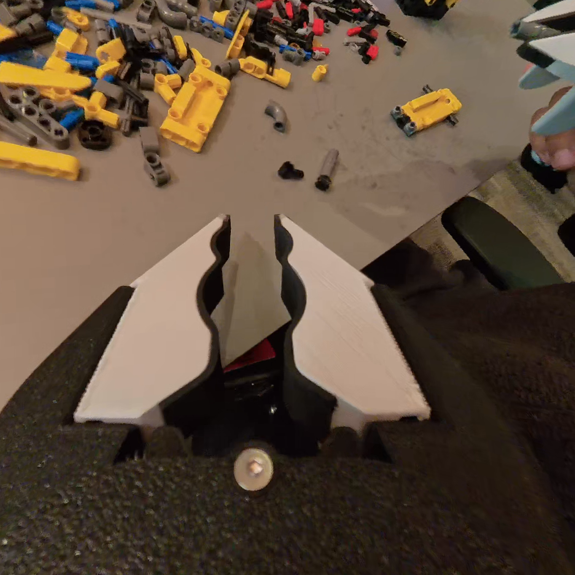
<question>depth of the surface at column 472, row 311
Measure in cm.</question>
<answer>around 24.3 cm</answer>
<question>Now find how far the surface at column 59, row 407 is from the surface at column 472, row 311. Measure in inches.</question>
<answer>around 9.6 in</answer>
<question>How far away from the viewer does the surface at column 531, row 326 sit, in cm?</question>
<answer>around 20.7 cm</answer>
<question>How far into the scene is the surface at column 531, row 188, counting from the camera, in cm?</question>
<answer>around 180.7 cm</answer>
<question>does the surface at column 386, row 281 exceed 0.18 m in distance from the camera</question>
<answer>yes</answer>
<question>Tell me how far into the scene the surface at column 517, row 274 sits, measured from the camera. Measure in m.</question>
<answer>around 0.409 m</answer>
